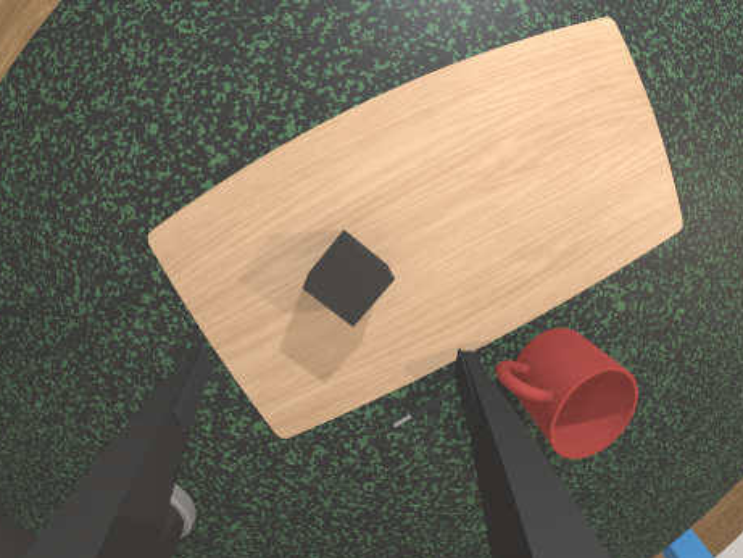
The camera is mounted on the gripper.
| forward gap from fingertips along the gripper's axis to pixel x=427, y=434 | 11 cm |
| forward gap from fingertips along the gripper's axis to the plug | 11 cm |
| forward gap from fingertips along the gripper's axis to the mug | 8 cm |
